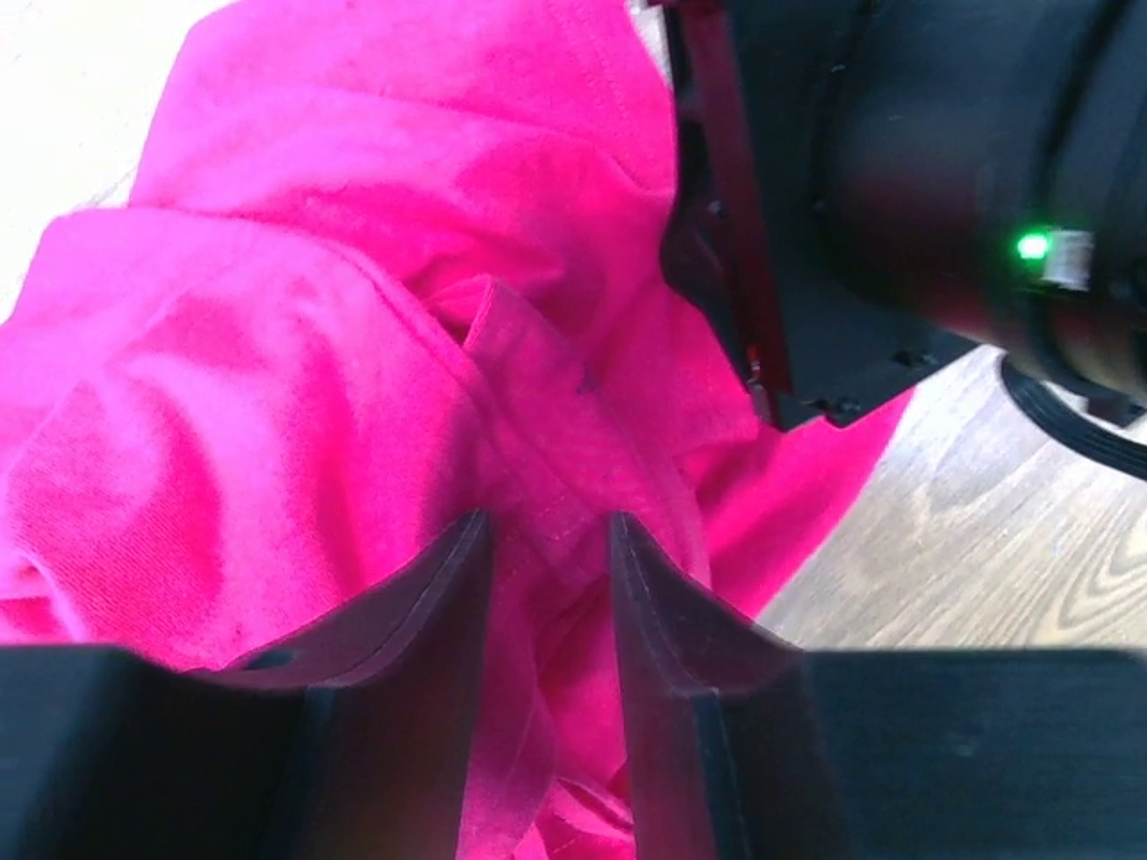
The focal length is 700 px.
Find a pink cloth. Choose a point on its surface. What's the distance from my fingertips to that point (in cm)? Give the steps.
Where the fingertips would meet: pixel (548, 527), depth ≈ 14.9 cm
Pink cloth: pixel (371, 312), depth ≈ 15.8 cm
Forward = object depth - fingertip depth = 15.8 - 14.9 = 0.9 cm
Right of the fingertips ≈ -4.0 cm
Down from the fingertips ≈ -4.7 cm
Straight-line distance = √(forward² + right² + down²) = √(0.9² + (-4.0)² + (-4.7)²) = 6.2 cm
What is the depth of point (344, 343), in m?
0.155
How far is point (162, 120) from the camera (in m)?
0.204
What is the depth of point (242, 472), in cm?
14.1
